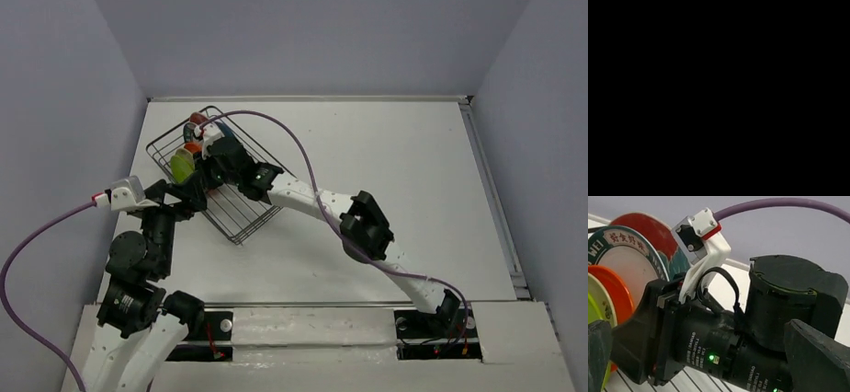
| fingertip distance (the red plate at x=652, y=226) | 27.7 centimeters |
